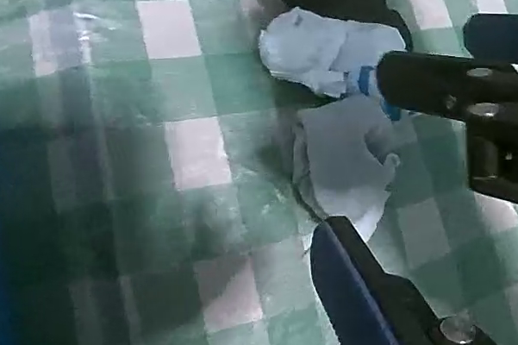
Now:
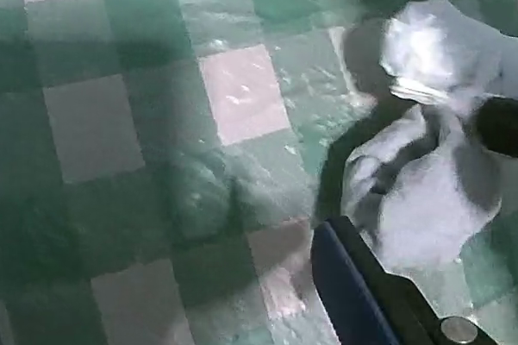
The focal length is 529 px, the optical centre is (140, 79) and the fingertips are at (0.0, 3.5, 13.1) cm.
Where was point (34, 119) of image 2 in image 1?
[156, 144]
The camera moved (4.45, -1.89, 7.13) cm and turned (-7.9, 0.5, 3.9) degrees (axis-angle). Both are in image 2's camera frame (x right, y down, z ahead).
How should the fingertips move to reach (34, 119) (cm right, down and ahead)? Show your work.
Same point in image 1: (156, 144)
Lens distortion: small
Corrected for the turn = (156, 144) rotated by (7.9, -0.5, -3.9) degrees = (153, 70)
Parallax in x = 153 − 34 = 119 px
Pixels from centre = 153 − 140 = 13 px
Depth = (focal length × move right − pixels from centre × move ahead) / parallax = (529 × 4.45 − 13 × 7.13) / 119 = (2354.05 − 92.69) / 119 = 2261.36 / 119 = 19.0 cm
Right of the camera = (x − centre x) × depth / focal length = (34 − 140) × 19.0 / 529 = -3.8 cm
Down from the camera = (y − centre y) × depth / focal length = (119 − 79) × 19.0 / 529 = 1.4 cm
From the fingertips = (right, down, depth) − fingertips = (-3.8, 1.4, 19.0) − (0.0, 3.5, 13.1) = (-3.8, -2.1, 5.9) cm
If I closed now, would that point be between the fingertips? no
